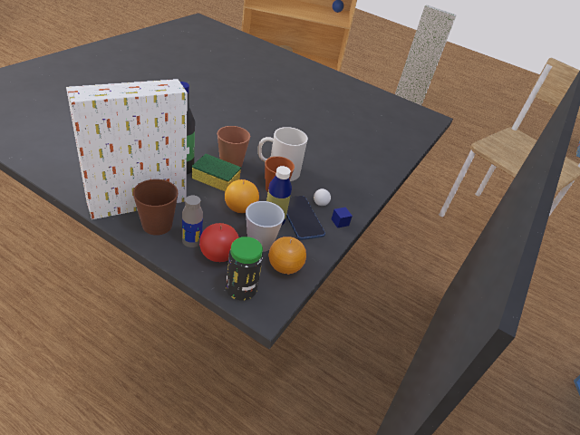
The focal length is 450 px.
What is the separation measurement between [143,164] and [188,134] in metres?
0.167

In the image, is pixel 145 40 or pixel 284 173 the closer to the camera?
pixel 284 173

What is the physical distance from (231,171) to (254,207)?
183 mm

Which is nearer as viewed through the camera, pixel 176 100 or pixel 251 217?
pixel 176 100

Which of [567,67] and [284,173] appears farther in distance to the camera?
[567,67]

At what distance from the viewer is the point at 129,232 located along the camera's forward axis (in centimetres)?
98.1

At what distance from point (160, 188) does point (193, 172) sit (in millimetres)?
157

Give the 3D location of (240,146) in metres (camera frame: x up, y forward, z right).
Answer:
(0.179, 1.147, -0.125)

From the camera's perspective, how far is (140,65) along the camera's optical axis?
1560 millimetres

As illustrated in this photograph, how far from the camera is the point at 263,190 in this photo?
1.160 metres

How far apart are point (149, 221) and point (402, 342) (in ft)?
4.188

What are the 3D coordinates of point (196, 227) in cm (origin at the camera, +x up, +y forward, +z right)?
(-2.0, 94.1, -19.4)

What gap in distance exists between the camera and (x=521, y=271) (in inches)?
24.24

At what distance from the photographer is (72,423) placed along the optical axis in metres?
1.426

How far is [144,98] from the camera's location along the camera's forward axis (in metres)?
0.864

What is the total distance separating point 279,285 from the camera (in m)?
0.936

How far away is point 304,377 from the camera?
166.7 cm
